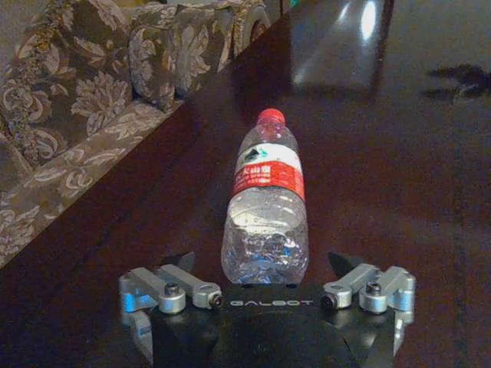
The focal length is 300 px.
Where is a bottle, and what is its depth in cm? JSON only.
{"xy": [265, 247], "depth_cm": 20.2}
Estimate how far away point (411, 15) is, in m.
0.673
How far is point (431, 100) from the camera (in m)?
0.413
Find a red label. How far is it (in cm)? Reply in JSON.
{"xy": [271, 172], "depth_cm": 24.1}
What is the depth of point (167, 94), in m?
1.282
